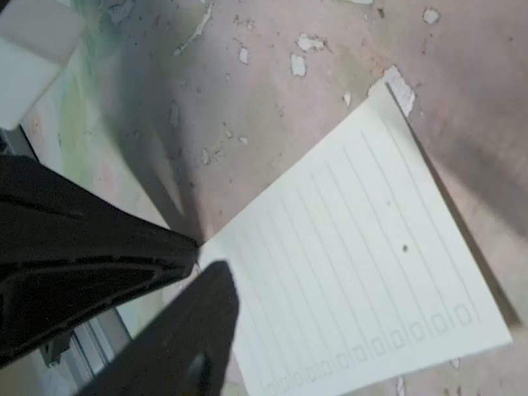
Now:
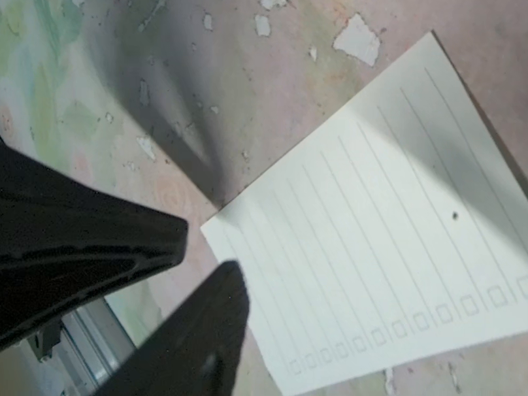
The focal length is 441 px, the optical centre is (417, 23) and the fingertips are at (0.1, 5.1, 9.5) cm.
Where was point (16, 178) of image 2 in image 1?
[70, 200]
